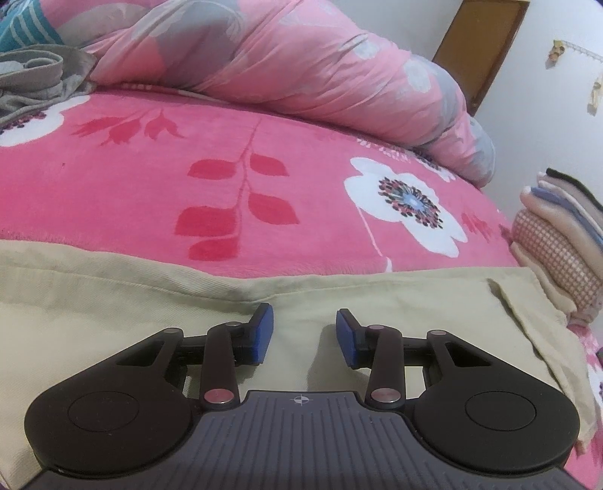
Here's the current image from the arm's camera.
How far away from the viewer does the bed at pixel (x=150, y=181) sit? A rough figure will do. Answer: It's 0.21 meters away.
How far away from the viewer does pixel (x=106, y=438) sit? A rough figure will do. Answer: It's 0.04 meters away.
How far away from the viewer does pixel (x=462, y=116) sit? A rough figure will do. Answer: It's 0.70 meters away.
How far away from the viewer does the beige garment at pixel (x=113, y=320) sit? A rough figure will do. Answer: It's 0.10 meters away.
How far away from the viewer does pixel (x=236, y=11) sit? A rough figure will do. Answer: It's 0.30 meters away.
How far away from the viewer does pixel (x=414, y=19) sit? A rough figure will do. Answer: It's 1.76 meters away.
